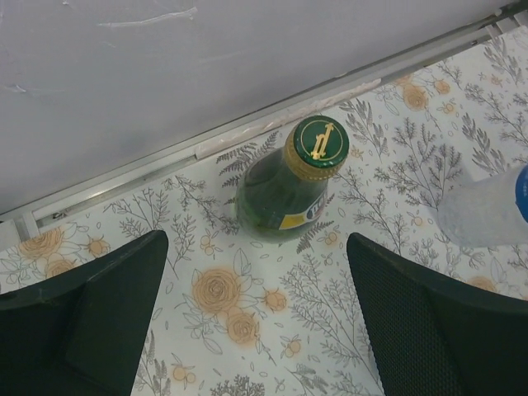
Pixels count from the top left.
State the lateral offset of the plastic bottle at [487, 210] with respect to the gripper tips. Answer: 19.8 centimeters right.
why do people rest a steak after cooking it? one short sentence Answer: resting helps the meat hold onto its juices when you cut it.
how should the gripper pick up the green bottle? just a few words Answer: grip its sides, keep it upright
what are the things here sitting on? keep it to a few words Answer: a pale surface with a floral print
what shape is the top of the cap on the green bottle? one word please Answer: round
